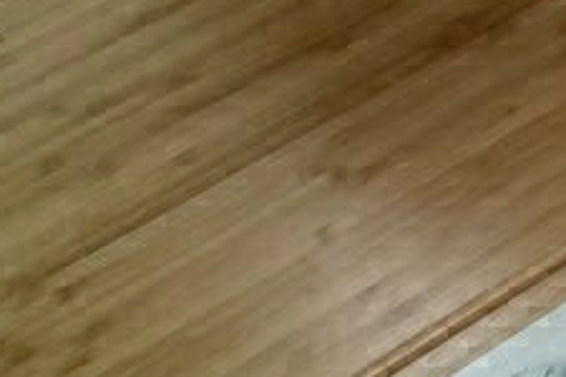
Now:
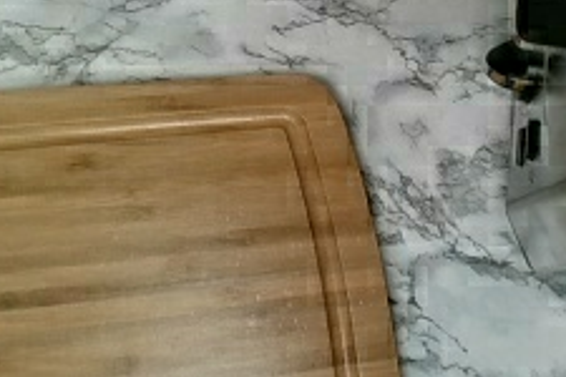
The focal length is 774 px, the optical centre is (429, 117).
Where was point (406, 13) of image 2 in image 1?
out of view
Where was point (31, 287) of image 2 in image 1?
out of view
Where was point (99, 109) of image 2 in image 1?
out of view
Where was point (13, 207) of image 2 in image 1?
out of view
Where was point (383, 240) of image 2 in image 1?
out of view
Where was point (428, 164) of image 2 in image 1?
out of view
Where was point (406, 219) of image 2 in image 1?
out of view
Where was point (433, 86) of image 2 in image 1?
out of view
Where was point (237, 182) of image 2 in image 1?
out of view
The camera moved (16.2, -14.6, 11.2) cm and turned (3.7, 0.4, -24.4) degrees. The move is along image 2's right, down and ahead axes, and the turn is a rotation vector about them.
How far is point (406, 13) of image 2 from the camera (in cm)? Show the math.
In image 1: out of view, so can't triangulate
Estimated depth ≈ 36.9 cm
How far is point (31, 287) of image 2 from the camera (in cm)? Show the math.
In image 1: out of view, so can't triangulate
Estimated depth ≈ 30.2 cm
